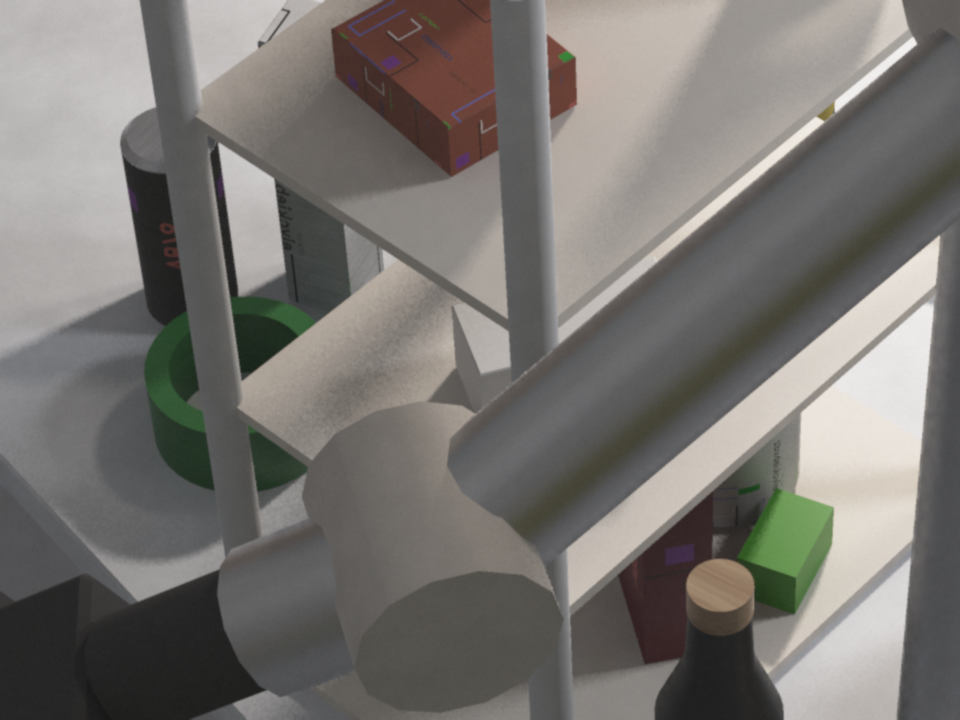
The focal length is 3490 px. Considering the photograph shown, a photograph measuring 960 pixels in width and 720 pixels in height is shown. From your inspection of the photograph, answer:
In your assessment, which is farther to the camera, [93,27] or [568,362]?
[93,27]

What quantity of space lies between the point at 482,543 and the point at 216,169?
78.5 centimetres

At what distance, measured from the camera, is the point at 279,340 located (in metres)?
1.93

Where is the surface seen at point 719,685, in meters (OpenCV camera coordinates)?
(0.108, 0.147, 1.573)

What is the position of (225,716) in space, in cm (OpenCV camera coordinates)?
(-13.3, 18.6, 181.6)

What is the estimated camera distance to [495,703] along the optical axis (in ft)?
5.86

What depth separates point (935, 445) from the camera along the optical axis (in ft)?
4.38

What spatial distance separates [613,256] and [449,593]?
1.124 feet

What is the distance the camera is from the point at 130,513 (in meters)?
1.89

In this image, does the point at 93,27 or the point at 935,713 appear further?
the point at 93,27

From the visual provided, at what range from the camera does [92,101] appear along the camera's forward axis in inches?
83.33

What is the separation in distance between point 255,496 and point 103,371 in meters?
0.27

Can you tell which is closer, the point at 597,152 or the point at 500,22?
the point at 500,22

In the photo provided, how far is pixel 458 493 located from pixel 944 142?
202mm

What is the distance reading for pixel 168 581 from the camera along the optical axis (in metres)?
1.86

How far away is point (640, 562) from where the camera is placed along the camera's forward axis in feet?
5.73

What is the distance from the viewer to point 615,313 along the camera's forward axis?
1.18 m
